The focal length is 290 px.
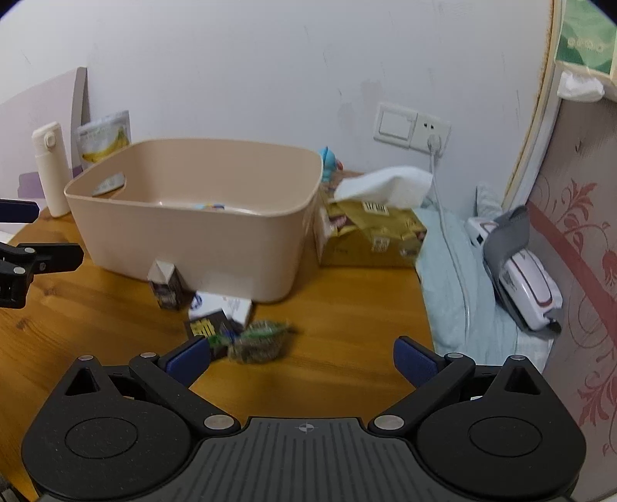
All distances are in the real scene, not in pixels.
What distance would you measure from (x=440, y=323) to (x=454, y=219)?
8.29 inches

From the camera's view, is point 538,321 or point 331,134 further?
point 331,134

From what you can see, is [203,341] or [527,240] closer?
[203,341]

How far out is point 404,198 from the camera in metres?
0.346

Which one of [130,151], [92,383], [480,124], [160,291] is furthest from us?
[480,124]

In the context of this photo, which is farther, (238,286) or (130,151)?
(130,151)

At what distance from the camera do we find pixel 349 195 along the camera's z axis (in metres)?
0.343

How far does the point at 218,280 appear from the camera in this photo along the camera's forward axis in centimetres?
27.0

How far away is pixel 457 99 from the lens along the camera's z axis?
489mm

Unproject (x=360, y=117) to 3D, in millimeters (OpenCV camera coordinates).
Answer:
(117, -334, 553)

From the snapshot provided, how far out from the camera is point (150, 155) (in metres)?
0.378

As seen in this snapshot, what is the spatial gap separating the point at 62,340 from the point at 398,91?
2.322 ft

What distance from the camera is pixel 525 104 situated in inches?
17.66

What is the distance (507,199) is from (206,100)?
2.591ft

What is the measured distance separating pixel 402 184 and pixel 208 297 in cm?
26.1

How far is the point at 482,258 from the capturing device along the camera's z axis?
42.7cm

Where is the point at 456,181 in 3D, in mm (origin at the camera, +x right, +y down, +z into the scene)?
(369, -222, 618)

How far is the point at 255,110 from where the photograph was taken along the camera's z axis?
0.562 meters

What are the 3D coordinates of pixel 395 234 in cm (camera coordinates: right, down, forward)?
(10.8, -4.5, 33.3)

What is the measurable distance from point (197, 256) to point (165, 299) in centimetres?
6.2

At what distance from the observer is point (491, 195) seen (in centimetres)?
60.8

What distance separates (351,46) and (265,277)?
51.7 centimetres

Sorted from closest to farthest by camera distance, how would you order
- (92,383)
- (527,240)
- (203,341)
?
1. (92,383)
2. (203,341)
3. (527,240)
